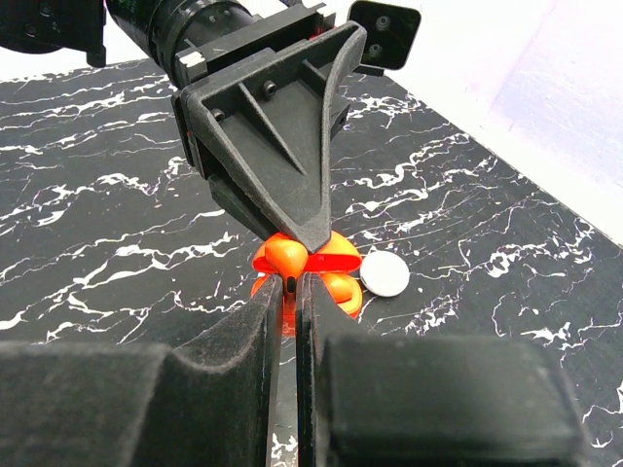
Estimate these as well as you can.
[request] In this picture, how far from the camera is the point at 221,304? [centimetres] Roughly is fine.
[reply] 35 cm
[request] From this vantage point, how far off is the point at 201,244? [centimetres] Roughly is fine.
[reply] 39 cm
[request] Work out how far the point at 407,181 is from the camera's viewpoint. [centimetres] Roughly is fine.
[reply] 50 cm
[request] In this picture, how far from the camera is the point at 291,342? [centimetres] Roughly is fine.
[reply] 33 cm
[request] Which is closer: the point at 603,333, the point at 557,253?
[reply] the point at 603,333
[request] From this vantage point, how far off is the point at 83,155? [centimetres] Roughly is fine.
[reply] 44 cm
[request] What's the 3D distance the point at 221,304 to the point at 291,342? [centimetres] Roughly is fine.
[reply] 7 cm
